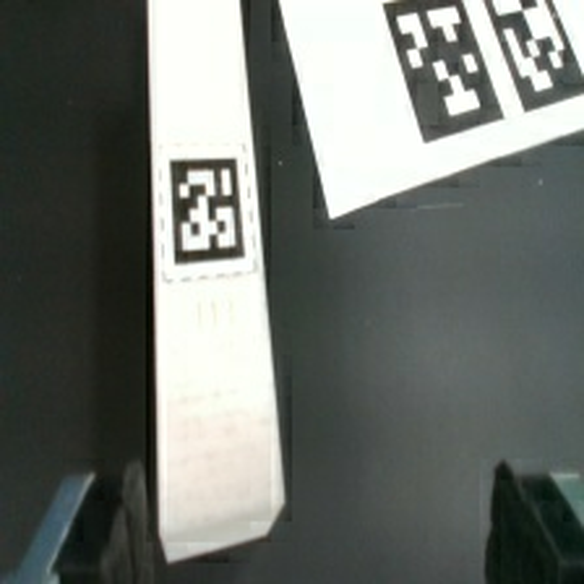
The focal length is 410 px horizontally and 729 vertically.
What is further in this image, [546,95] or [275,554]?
[546,95]

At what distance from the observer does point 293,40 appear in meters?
0.188

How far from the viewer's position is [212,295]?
117 millimetres

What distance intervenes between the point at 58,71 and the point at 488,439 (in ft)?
0.601

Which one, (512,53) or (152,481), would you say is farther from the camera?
(512,53)

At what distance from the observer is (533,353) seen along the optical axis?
17.1 centimetres

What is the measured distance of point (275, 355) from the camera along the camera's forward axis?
5.84 inches

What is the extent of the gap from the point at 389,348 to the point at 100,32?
13.6 cm

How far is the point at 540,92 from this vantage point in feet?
0.700

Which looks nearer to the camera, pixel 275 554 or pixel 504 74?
pixel 275 554

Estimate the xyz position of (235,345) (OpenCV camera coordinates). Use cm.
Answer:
(-1.7, 0.9, 11.4)

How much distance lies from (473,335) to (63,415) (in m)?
0.150

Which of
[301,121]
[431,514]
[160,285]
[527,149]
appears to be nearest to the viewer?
[160,285]

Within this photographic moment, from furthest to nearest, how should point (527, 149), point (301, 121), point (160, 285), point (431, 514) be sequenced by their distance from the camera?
point (527, 149) > point (301, 121) > point (431, 514) > point (160, 285)

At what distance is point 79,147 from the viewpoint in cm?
15.3

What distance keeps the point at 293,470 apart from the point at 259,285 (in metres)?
0.041

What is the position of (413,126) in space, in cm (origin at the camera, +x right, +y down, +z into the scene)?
(5.4, -4.2, 18.9)

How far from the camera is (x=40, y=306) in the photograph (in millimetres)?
136

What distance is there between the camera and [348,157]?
0.177 meters

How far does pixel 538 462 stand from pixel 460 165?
0.078m

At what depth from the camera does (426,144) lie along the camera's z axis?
188 mm

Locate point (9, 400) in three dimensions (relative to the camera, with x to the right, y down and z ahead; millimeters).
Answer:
(-89, 20, 127)

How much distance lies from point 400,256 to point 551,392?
0.069 m
